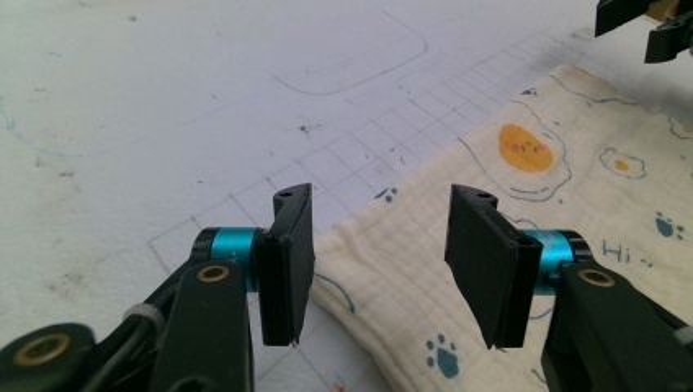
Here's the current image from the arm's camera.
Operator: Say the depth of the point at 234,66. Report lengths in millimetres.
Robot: 231
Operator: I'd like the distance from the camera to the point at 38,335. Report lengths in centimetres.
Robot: 5.3
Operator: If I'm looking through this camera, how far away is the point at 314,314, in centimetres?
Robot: 14.0
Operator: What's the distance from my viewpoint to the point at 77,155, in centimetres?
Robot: 16.6
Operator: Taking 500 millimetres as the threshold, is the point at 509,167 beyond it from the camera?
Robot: No.
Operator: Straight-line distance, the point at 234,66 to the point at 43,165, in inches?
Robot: 4.7
